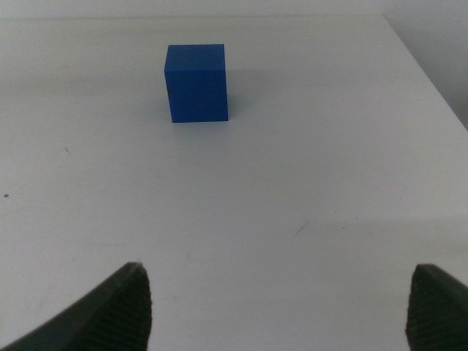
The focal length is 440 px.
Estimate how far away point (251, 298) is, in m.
0.250
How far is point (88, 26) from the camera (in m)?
0.573
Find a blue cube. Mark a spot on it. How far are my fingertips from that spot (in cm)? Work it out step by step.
Where the fingertips would meet: pixel (279, 296), depth ≈ 11.9 cm
Blue cube: pixel (194, 61), depth ≈ 37.8 cm
Ahead = object depth - fingertip depth = 37.8 - 11.9 = 25.9 cm
Right of the fingertips ≈ -5.7 cm
Down from the fingertips ≈ -13.1 cm
Straight-line distance = √(ahead² + right² + down²) = √(25.9² + (-5.7)² + (-13.1)²) = 29.6 cm
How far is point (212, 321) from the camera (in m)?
0.238
